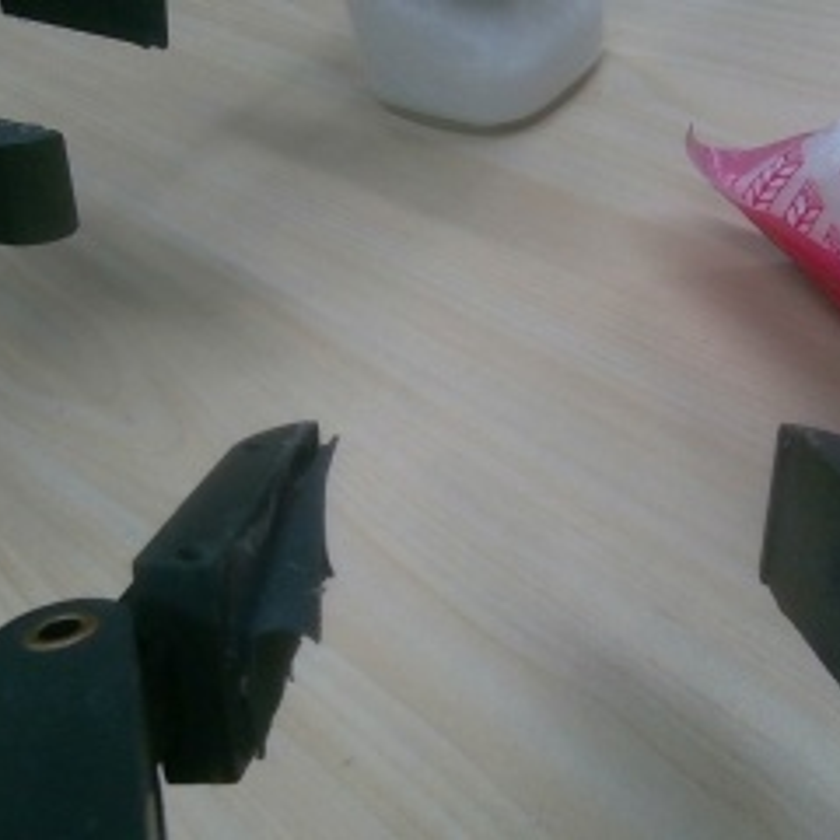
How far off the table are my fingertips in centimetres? 4.9
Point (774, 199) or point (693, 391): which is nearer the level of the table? point (693, 391)
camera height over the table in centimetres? 14.3
